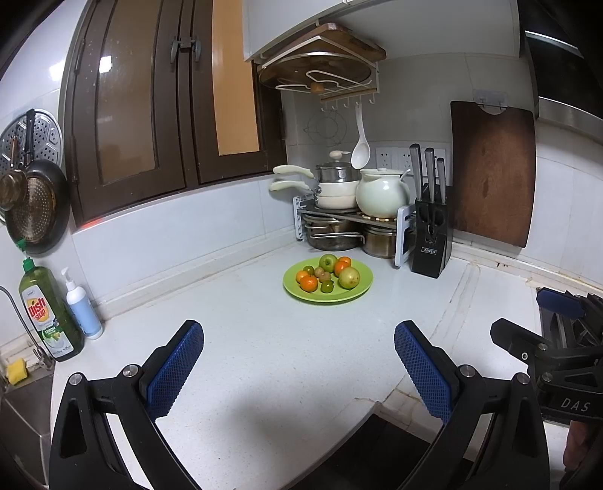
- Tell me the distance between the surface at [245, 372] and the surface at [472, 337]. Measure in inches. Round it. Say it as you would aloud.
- Sixteen inches
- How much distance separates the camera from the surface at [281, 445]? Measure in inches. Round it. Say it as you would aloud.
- Eight inches
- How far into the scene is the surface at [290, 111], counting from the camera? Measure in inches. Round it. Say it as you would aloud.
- Twenty-nine inches
